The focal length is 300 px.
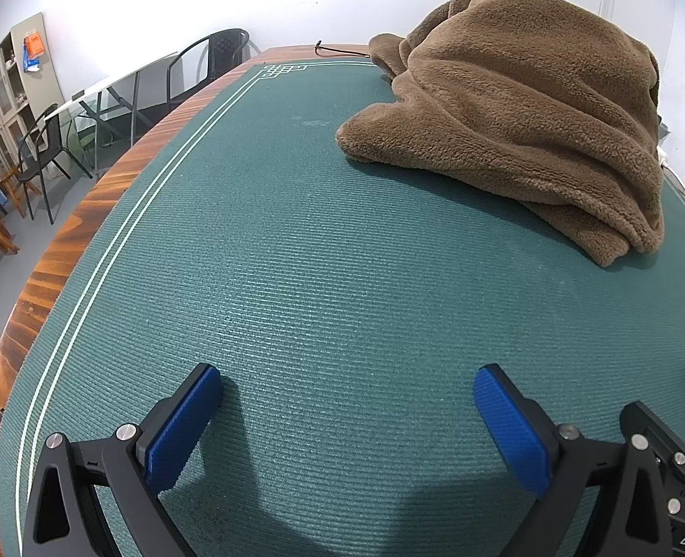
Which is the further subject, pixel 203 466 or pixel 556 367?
pixel 556 367

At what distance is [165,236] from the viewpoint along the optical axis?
157 millimetres

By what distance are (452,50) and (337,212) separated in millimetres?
131

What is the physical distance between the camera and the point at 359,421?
0.326 feet

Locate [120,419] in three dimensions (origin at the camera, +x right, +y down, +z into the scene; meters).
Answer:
(-0.096, 0.061, 0.093)

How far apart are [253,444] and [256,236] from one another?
0.104 m

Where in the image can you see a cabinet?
[5, 93]

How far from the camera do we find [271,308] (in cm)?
12.8

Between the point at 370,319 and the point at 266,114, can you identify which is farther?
the point at 266,114

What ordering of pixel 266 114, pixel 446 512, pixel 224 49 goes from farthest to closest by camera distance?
pixel 224 49 → pixel 266 114 → pixel 446 512

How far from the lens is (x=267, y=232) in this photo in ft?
0.513

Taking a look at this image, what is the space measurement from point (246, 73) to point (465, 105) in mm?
384

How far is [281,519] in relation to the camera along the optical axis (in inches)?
2.98

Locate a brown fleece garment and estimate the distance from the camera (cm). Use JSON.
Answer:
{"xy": [515, 113], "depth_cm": 13.0}

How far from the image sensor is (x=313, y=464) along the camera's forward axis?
90 mm

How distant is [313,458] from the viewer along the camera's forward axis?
0.091 metres

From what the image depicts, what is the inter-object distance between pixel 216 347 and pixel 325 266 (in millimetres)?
62

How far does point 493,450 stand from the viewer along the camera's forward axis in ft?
0.292

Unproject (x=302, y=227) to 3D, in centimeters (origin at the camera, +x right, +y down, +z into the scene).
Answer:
(-2.1, -2.7, 15.8)

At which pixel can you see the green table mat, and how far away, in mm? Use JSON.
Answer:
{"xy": [304, 265], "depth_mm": 143}
